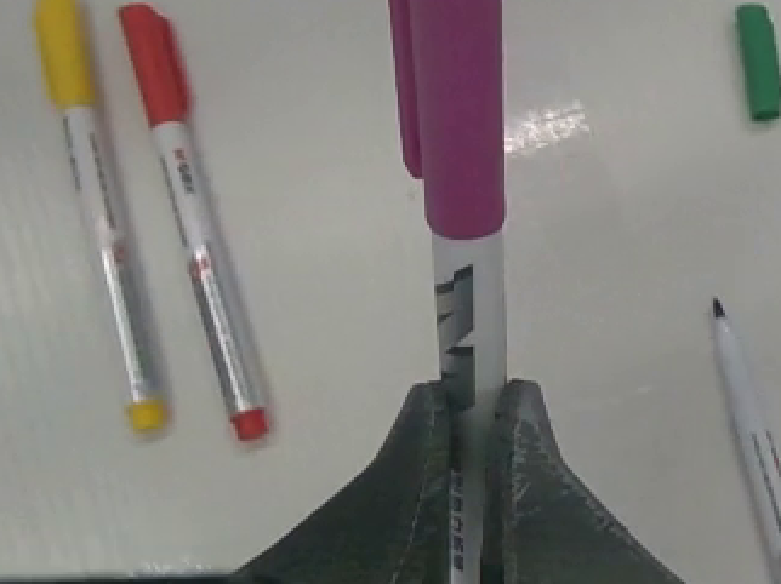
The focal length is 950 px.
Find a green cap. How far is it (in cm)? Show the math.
Position in the image: (755, 30)
Edges: (752, 6), (768, 119)
Span in the image = √((768 - 752)² + (119 - 6)²) = 114 px
True span ≈ 4.2 cm
Distance from the camera = focal length · true span / span in the image = 950 · 4.2 / 114 = 35.0 cm
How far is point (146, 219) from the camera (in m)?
0.29
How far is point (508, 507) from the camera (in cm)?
9.7
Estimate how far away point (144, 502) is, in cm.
26.5
